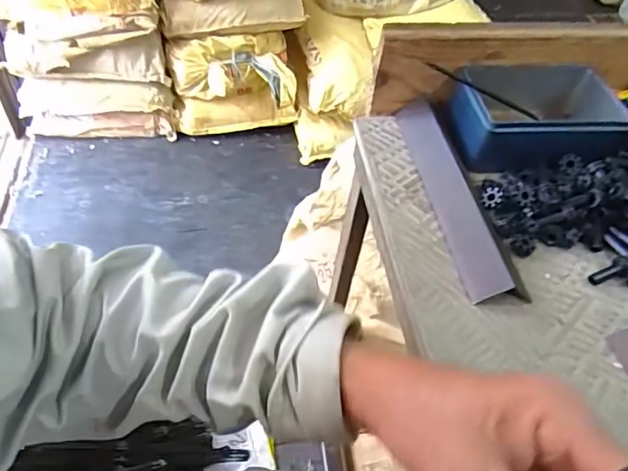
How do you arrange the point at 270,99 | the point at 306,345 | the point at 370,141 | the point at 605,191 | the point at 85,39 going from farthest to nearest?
the point at 270,99 > the point at 85,39 > the point at 370,141 > the point at 605,191 > the point at 306,345

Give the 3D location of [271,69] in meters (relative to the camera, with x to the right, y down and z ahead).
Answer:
(-0.143, -0.553, 1.707)

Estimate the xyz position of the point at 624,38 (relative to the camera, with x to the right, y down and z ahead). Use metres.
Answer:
(0.312, -0.198, 0.545)

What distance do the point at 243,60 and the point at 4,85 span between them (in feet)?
2.566

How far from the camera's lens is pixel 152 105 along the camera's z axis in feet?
5.685

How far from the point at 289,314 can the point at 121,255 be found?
0.114m

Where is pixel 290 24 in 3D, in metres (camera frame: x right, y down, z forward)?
(-0.075, -0.667, 1.622)

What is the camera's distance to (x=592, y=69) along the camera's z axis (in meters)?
0.569

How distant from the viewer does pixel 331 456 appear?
0.990 metres

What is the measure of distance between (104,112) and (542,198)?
160.1 cm

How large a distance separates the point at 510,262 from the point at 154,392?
32.6cm

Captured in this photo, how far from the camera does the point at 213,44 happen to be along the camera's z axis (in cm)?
163.6

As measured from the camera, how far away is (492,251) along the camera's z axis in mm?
434

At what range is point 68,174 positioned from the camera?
166.5 cm

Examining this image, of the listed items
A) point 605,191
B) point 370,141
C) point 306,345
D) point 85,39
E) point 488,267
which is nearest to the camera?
point 306,345

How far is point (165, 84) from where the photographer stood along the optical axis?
1.684 m

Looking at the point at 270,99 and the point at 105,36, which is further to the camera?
the point at 270,99

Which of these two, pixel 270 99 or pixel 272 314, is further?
pixel 270 99

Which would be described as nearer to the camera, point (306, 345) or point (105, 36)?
point (306, 345)

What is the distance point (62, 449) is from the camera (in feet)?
2.972

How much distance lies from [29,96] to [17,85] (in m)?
0.048

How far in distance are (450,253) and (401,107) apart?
0.193m

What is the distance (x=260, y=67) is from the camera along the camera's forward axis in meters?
1.689
